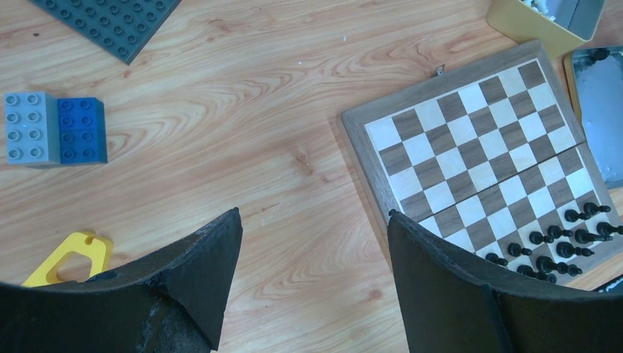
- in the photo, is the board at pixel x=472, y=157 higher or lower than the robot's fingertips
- The board at pixel x=472, y=157 is higher in the photo.
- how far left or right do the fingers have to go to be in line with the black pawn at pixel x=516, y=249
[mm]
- It's 230 mm to the right.
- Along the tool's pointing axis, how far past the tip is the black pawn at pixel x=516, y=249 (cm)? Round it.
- About 9 cm.
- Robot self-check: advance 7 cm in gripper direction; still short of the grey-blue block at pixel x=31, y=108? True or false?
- true
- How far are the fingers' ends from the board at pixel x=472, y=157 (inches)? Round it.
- 11 in away.
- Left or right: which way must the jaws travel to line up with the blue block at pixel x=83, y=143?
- Left, that's it.
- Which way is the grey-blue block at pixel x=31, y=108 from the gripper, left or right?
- Left for the grey-blue block at pixel x=31, y=108.
